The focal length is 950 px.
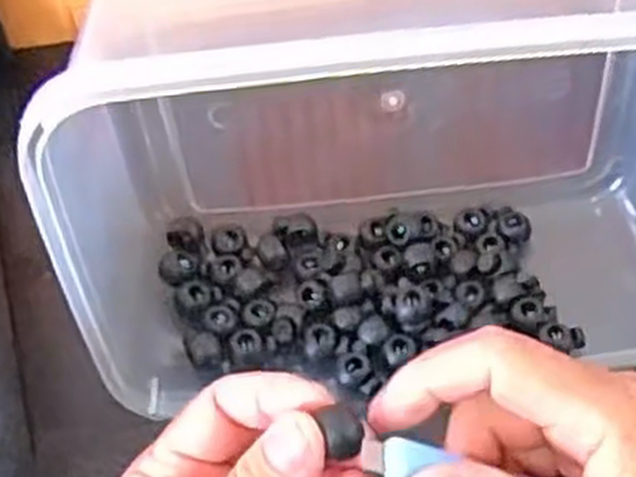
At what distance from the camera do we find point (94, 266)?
337mm

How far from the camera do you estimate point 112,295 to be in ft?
1.168

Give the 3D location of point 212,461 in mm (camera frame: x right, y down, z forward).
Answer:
(-32, 68, 288)

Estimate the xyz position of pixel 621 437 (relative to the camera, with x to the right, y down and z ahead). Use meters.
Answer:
(0.081, 0.053, 0.244)

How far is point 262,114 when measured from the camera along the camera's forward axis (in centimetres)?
38.7

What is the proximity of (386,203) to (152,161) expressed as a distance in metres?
0.100

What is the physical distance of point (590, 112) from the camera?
396 mm

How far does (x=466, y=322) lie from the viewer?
384mm

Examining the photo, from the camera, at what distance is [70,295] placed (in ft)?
1.053

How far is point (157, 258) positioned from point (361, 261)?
86mm

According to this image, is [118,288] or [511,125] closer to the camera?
[118,288]

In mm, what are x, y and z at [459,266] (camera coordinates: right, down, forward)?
(61, 12, 406)

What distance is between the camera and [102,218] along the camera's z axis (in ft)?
1.137

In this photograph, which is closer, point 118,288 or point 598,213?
point 118,288

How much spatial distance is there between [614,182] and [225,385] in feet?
0.707

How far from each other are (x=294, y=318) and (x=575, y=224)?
0.437ft

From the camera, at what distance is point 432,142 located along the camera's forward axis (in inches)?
15.88

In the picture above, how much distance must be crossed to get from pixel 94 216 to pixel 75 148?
0.028m

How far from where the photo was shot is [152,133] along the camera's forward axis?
0.393 metres

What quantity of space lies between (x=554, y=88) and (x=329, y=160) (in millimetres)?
97

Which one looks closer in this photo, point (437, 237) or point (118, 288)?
point (118, 288)
